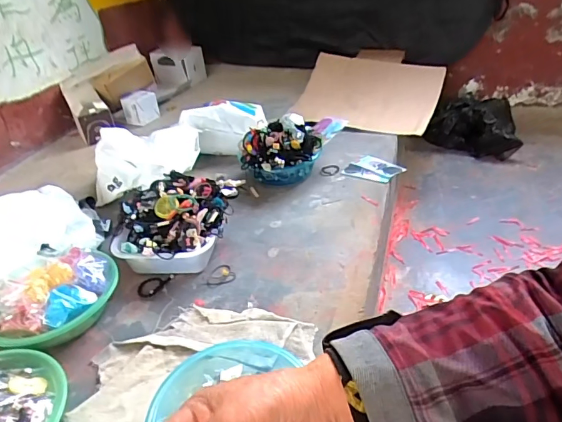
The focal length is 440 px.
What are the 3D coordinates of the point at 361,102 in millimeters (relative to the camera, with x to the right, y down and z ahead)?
(331, -445, 1801)

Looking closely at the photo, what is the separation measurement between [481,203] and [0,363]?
4.214ft

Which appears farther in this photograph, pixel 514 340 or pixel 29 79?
pixel 29 79

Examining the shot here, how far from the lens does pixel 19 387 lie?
64.7 centimetres

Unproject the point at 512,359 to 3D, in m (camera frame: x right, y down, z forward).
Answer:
(0.154, 0.098, 0.288)

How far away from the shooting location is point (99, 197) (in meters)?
1.228

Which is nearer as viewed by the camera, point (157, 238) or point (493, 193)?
point (157, 238)

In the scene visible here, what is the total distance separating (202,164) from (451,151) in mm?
930

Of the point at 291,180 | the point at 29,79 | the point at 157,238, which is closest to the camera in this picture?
the point at 157,238

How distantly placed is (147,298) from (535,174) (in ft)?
4.287

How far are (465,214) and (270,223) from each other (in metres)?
0.644

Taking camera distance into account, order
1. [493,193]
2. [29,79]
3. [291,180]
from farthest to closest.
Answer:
[29,79], [493,193], [291,180]

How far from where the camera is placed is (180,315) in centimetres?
83.0

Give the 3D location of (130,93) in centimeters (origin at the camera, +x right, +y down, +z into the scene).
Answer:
(-58.7, -45.7, 173.6)

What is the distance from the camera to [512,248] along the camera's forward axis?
1.195 metres

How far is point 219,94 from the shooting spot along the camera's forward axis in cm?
229.7

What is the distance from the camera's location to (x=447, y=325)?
0.309 meters

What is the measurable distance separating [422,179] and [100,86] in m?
1.240

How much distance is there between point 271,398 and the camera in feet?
0.909

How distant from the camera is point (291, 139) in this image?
1.147 metres

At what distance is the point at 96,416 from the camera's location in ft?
2.213

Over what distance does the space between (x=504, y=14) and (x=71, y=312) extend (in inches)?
71.95

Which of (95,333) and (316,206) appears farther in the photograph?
(316,206)
